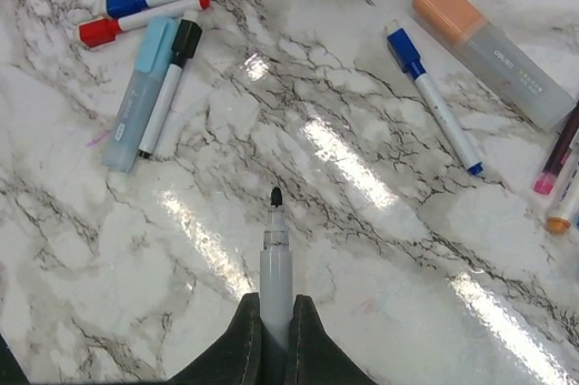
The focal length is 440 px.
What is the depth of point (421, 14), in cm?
27.3
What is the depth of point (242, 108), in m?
0.310
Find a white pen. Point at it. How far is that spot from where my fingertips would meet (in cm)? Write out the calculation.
Where the fingertips would meet: pixel (282, 306), depth ≈ 14.9 cm
White pen: pixel (188, 36), depth ≈ 31.1 cm
Ahead = object depth − fingertip depth = 31.1 − 14.9 = 16.2 cm
Right of the fingertips ≈ -7.5 cm
Down from the fingertips ≈ -17.3 cm
Total distance = √(ahead² + right² + down²) = √(16.2² + (-7.5)² + (-17.3)²) = 24.9 cm
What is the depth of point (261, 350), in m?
0.100
